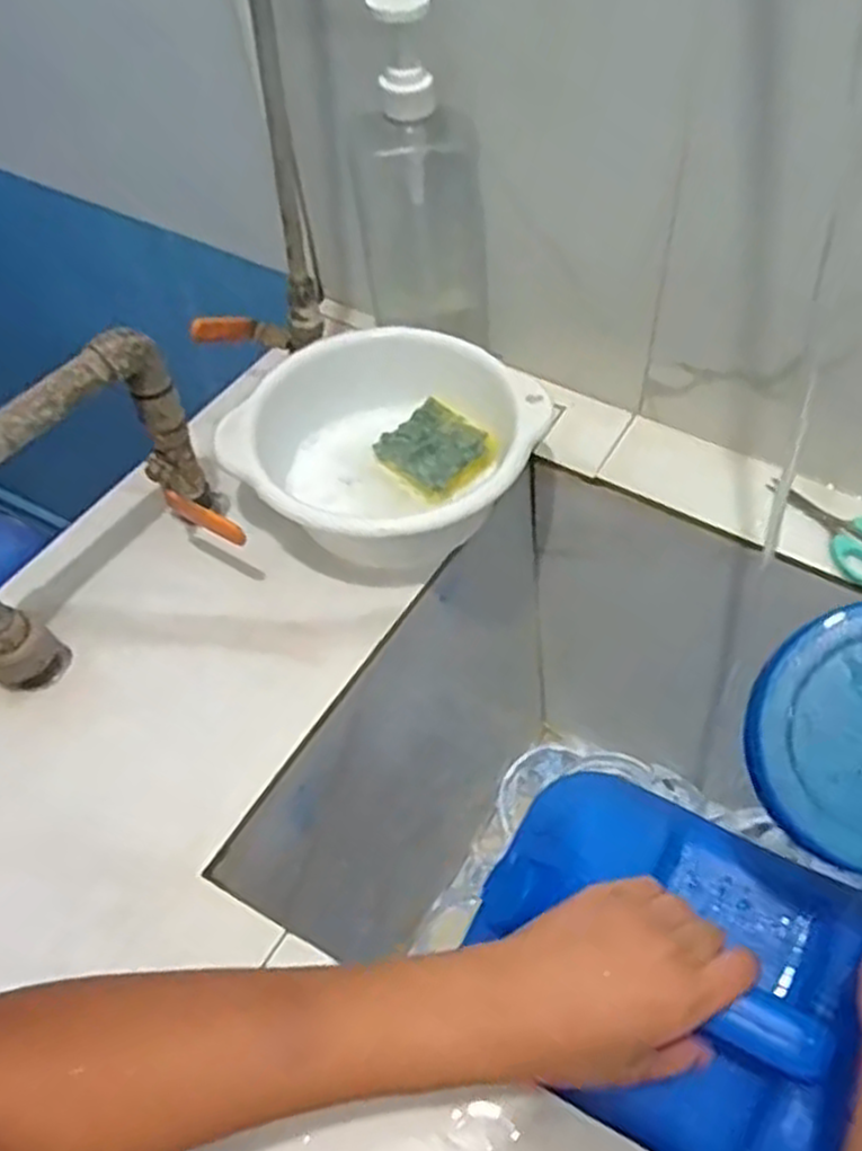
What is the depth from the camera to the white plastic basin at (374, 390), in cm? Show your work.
Edge pixels: (271, 370), (477, 530)
True size across the view ≈ 19.2 cm
Size in the image = √((477 - 271)² + (530 - 370)²) = 261 px
Focal length ≈ 850 px
Distance = focal length · true size / size in the image = 850 · 19.2 / 261 = 62.5 cm
